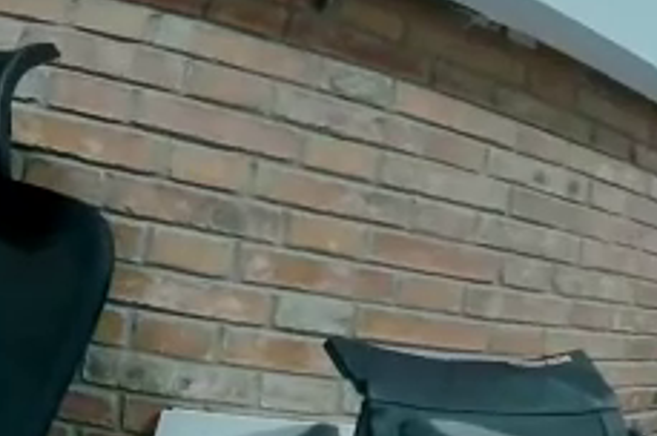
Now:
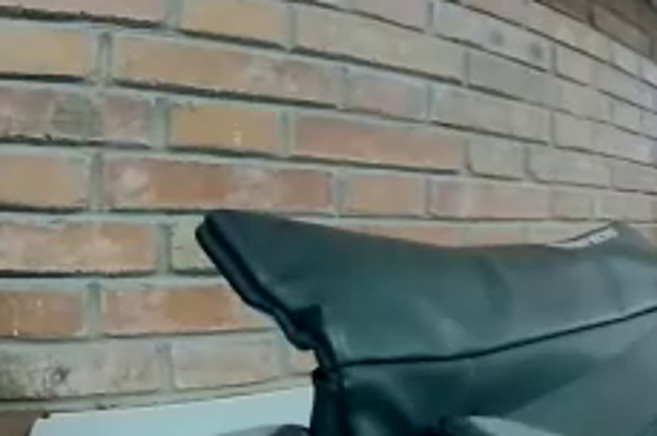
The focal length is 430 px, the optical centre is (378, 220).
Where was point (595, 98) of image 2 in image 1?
[626, 226]
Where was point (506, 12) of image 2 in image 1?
[551, 156]
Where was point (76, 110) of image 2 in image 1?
[228, 212]
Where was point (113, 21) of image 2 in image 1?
[259, 155]
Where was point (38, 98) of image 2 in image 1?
[204, 201]
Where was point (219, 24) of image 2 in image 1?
[330, 163]
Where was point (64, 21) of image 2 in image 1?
[226, 150]
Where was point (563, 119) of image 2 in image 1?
[592, 244]
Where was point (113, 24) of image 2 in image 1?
[259, 157]
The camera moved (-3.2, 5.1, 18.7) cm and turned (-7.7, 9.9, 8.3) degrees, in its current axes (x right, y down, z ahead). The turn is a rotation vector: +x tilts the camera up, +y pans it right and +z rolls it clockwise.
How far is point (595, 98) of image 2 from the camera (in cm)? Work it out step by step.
Match in image 1: (626, 226)
Lens distortion: too large to triangulate
Depth ≈ 71.5 cm
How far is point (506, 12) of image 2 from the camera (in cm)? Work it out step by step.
Match in image 1: (551, 156)
Lens distortion: too large to triangulate
Depth ≈ 59.3 cm
